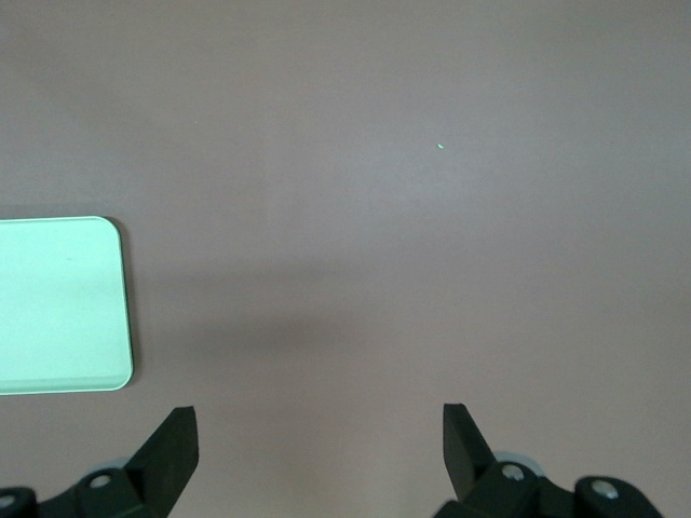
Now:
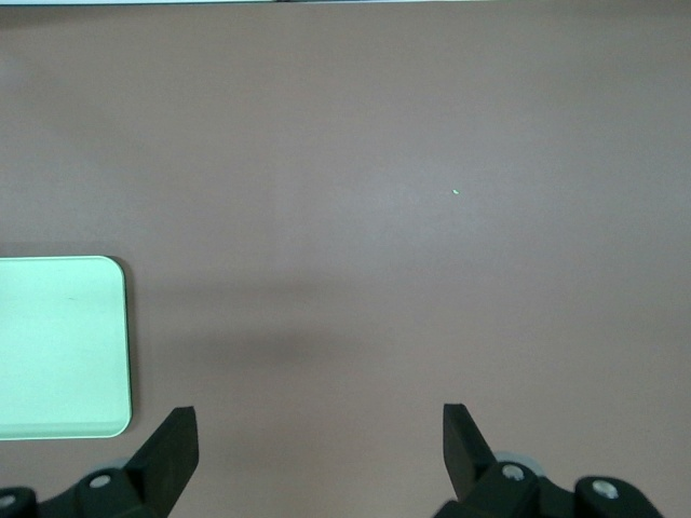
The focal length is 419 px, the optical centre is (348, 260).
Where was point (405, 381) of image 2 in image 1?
[394, 333]
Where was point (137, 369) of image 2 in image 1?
[136, 326]
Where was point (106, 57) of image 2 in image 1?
[91, 17]
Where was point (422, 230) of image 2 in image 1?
[408, 186]
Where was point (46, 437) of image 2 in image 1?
[53, 391]
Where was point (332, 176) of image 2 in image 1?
[319, 134]
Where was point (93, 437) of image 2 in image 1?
[97, 391]
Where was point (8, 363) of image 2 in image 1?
[11, 321]
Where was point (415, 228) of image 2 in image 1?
[401, 184]
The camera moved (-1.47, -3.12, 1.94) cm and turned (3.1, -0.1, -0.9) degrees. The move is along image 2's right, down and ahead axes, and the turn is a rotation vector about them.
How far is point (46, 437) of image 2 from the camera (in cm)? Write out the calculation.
In image 1: (53, 391)
Lens distortion: small
With the camera's turn undone = (53, 391) rotated by (-3.1, 0.1, 0.9) degrees = (46, 411)
Shift in y = 411 − 437 = -26 px
Pixels from centre = 411 − 260 = 151 px
Depth = (focal length × move down − pixels from centre × move ahead) ÷ shift = (419 × (-3.12) − 151 × 1.94) ÷ (-26) = (-1307.28 − 292.94) ÷ (-26) = -1600.22 ÷ (-26) = 61.5 cm
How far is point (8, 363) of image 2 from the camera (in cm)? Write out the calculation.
In image 1: (11, 321)
Lens distortion: small
With the camera's turn undone = (11, 321) rotated by (-3.1, 0.1, 0.9) degrees = (8, 339)
Shift in y = 339 − 363 = -24 px
Pixels from centre = 339 − 260 = 79 px
Depth = (focal length × move down − pixels from centre × move ahead) ÷ shift = (419 × (-3.12) − 79 × 1.94) ÷ (-24) = (-1307.28 − 153.26) ÷ (-24) = -1460.54 ÷ (-24) = 60.9 cm
